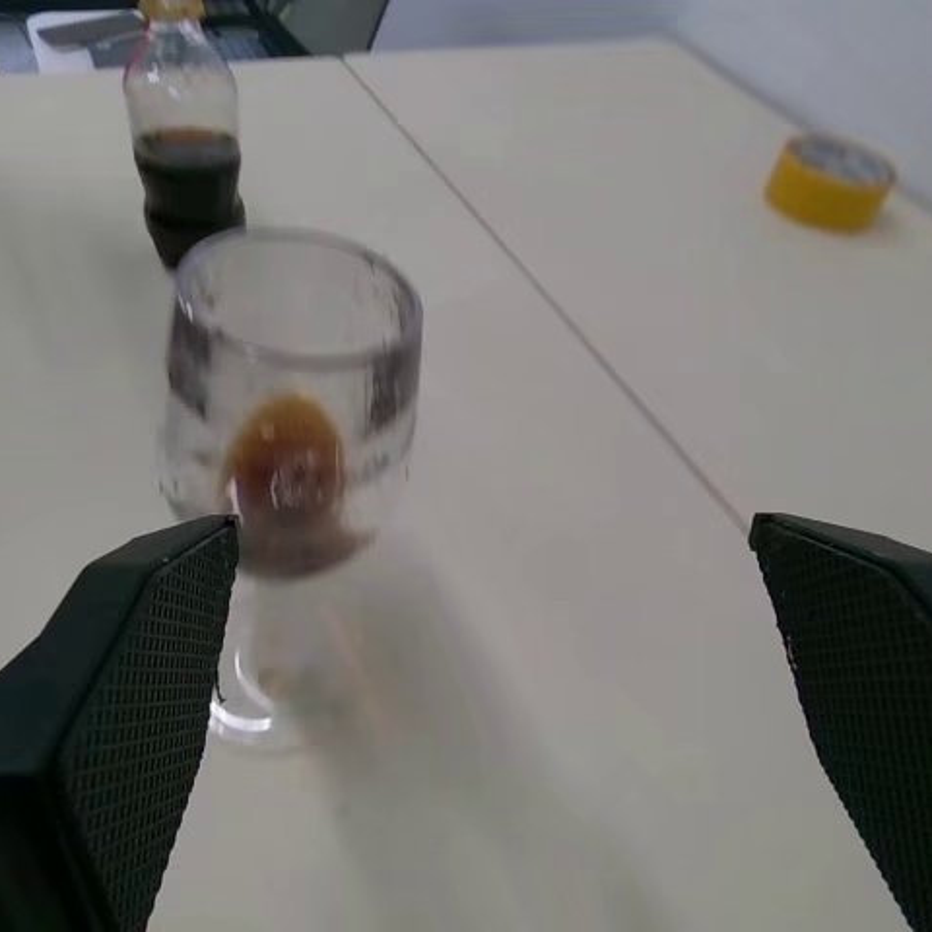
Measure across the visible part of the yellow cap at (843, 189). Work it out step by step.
Real span ≈ 7.9 cm
Endpoints: (779, 160), (880, 207)
Apparent span = √((880 - 779)² + (207 - 160)²) = 111 px
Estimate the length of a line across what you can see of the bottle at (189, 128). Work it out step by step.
Real span ≈ 5.3 cm
Endpoints: (133, 138), (235, 121)
Apparent span = √((235 - 133)² + (138 - 121)²) = 103 px
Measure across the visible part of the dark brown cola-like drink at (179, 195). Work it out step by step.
Real span ≈ 4.9 cm
Endpoints: (146, 201), (236, 186)
Apparent span = √((236 - 146)² + (201 - 186)²) = 91 px
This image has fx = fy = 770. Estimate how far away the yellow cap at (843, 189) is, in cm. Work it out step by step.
Depth = focal length · real span / apparent span = 770 · 7.9 / 111 = 54.8 cm
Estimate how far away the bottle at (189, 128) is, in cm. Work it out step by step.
Depth = focal length · real span / apparent span = 770 · 5.3 / 103 = 39.6 cm
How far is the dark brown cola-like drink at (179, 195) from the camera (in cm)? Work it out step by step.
Depth = focal length · real span / apparent span = 770 · 4.9 / 91 = 41.5 cm
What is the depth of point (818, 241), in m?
0.56
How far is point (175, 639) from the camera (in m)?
0.08
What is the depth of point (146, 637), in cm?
7.1
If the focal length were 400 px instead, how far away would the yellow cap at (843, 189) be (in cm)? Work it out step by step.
Depth = focal length · real span / apparent span = 400 · 7.9 / 111 = 28.5 cm
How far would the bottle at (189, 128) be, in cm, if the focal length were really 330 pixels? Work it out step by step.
Depth = focal length · real span / apparent span = 330 · 5.3 / 103 = 17.0 cm
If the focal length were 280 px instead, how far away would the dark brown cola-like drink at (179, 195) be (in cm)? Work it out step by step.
Depth = focal length · real span / apparent span = 280 · 4.9 / 91 = 15.1 cm
